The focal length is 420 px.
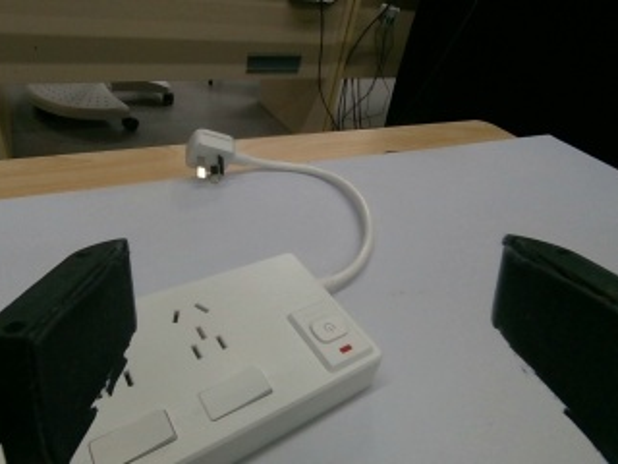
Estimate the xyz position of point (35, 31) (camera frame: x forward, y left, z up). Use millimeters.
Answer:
(1061, 739, 542)

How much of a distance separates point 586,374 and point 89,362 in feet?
0.28

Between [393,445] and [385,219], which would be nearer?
[393,445]

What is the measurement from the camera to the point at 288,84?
1.84m

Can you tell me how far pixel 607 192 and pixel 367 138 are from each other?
0.879ft

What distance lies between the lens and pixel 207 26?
1281mm

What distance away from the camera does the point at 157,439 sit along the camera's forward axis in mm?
154

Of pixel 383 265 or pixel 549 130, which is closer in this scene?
pixel 383 265

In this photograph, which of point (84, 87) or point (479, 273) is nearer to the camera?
point (479, 273)

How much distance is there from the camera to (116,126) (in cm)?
165.3

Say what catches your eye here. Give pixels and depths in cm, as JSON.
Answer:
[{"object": "plug", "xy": [209, 153], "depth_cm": 33.8}, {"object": "strip", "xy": [246, 356], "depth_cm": 19.3}]

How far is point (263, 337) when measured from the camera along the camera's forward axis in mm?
204

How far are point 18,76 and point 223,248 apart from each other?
120.1 centimetres

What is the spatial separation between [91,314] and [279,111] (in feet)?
6.54

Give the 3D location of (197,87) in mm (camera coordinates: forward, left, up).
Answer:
(2146, 583, 753)

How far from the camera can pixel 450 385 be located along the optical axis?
0.24 metres

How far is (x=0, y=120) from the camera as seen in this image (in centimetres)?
119.1

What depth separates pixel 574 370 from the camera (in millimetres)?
77
